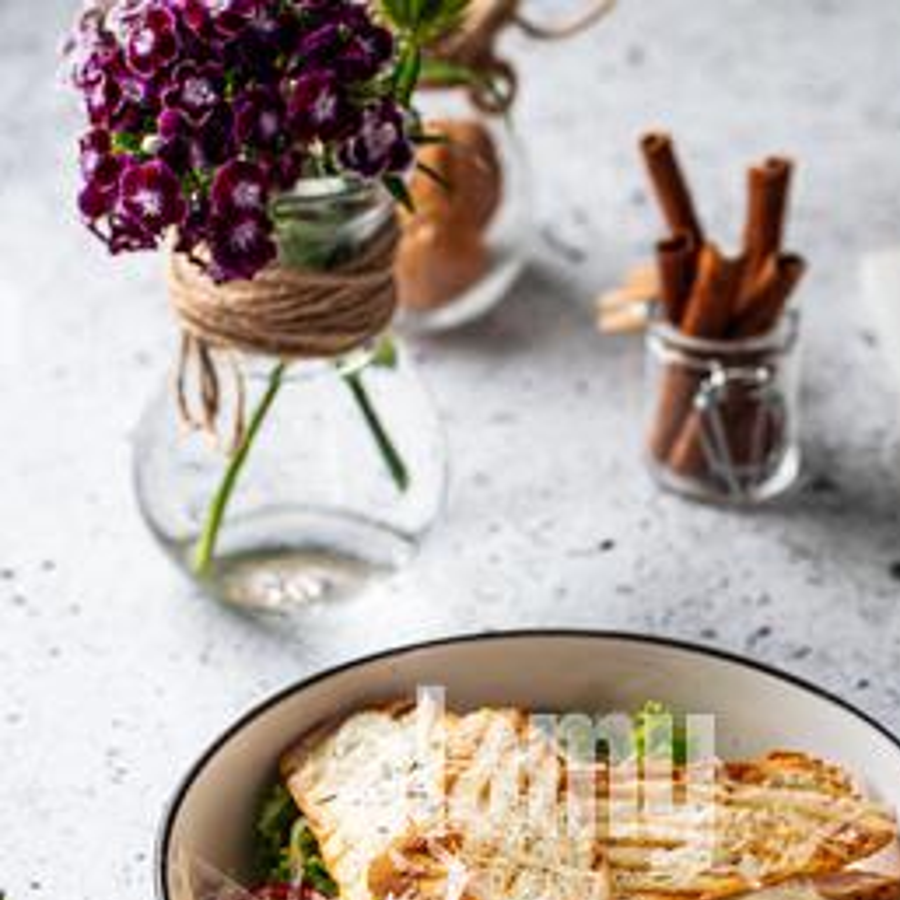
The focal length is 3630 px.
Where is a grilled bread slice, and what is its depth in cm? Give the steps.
Position in the image: (681, 838)
Endpoints: (372, 873), (891, 817)
Apparent span = sqrt((891 - 372)^2 + (873 - 817)^2) = 522 px
Actual span ≈ 13.3 cm
Depth = focal length * actual span / apparent span = 3630 * 13.3 / 522 = 92.5 cm
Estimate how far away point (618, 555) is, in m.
1.139
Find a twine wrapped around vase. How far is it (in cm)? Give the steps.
Position in the image: (274, 323)
Endpoints: (180, 365), (393, 267)
Apparent span = sqrt((393 - 180)^2 + (365 - 267)^2) = 234 px
Actual span ≈ 6.7 cm
Depth = focal length * actual span / apparent span = 3630 * 6.7 / 234 = 103.9 cm
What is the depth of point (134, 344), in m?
1.248
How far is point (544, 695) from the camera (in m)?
0.998
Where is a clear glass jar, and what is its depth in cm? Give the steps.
Position in the image: (299, 450)
Endpoints: (253, 611), (376, 190)
Apparent span = sqrt((376 - 253)^2 + (611 - 190)^2) = 439 px
Actual span ≈ 13.2 cm
Depth = focal length * actual span / apparent span = 3630 * 13.2 / 439 = 109.1 cm
